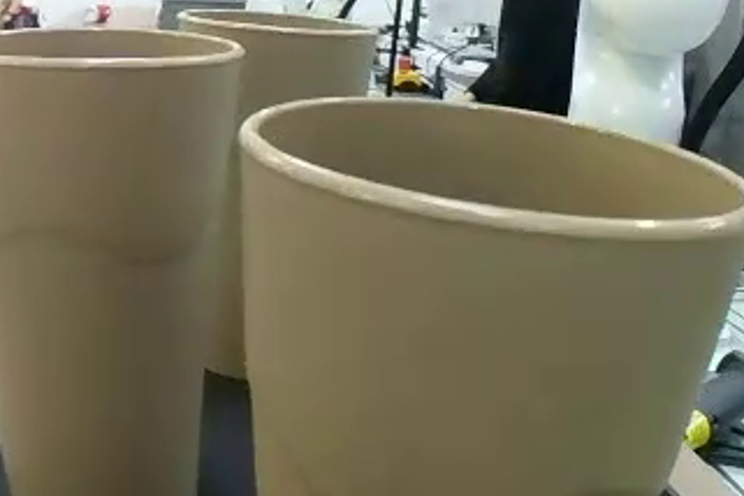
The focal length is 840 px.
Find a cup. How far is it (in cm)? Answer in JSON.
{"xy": [492, 288], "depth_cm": 10.2}
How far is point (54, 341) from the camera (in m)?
0.20
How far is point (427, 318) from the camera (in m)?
0.10
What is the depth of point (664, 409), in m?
0.12
